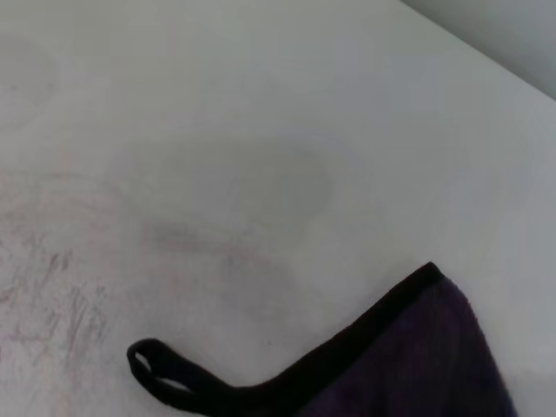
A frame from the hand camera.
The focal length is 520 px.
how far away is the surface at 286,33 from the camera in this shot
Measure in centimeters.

It's about 32.0 centimeters away.

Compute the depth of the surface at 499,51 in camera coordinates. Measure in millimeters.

I'd say 330 millimeters.

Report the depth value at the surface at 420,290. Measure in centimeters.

It's 25.0 centimeters away.

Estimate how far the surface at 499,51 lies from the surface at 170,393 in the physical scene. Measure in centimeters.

27.5 centimeters or so.

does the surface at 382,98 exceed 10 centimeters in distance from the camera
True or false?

true

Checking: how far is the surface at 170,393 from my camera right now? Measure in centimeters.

21.3 centimeters or so.

